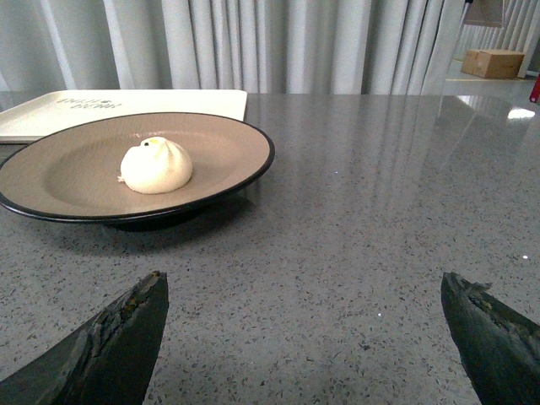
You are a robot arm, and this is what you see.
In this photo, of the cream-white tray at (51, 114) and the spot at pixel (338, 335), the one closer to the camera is the spot at pixel (338, 335).
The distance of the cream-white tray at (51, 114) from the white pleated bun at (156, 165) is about 42.0 cm.
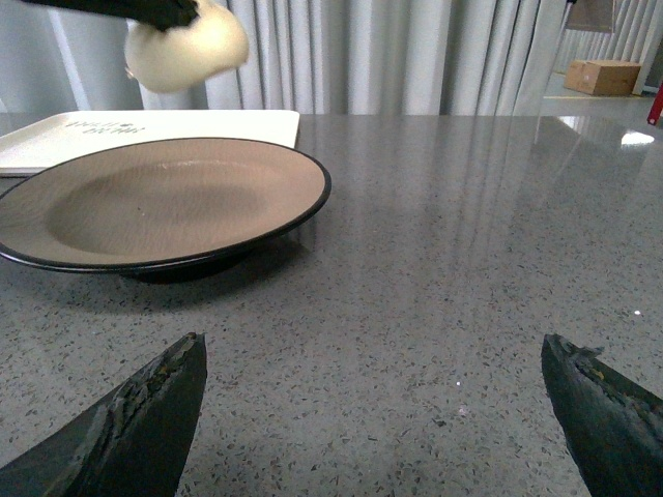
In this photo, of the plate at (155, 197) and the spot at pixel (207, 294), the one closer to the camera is the spot at pixel (207, 294).
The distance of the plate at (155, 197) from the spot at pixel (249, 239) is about 15.4 cm.
